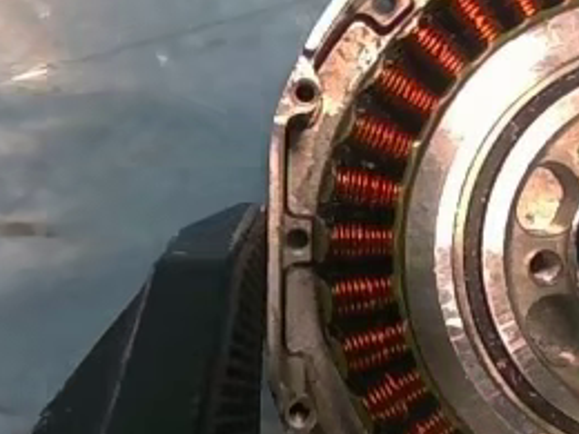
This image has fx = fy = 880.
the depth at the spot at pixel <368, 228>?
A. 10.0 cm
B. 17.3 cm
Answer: A. 10.0 cm
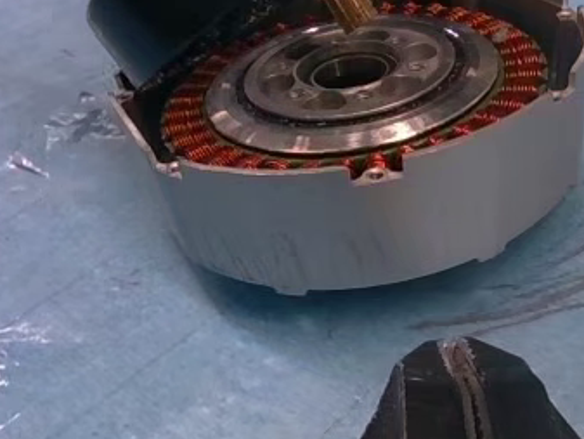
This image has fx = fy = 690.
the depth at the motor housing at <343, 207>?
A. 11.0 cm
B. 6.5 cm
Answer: A. 11.0 cm
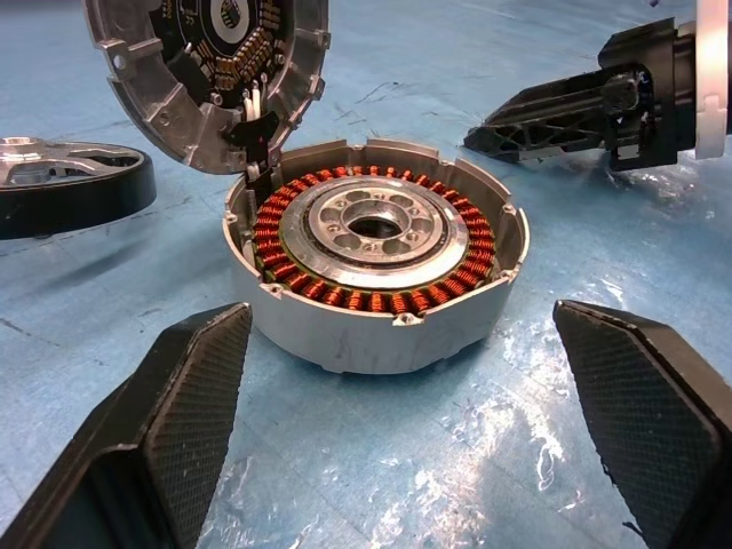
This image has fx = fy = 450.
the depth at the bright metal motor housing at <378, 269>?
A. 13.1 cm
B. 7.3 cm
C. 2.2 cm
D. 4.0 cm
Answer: A. 13.1 cm
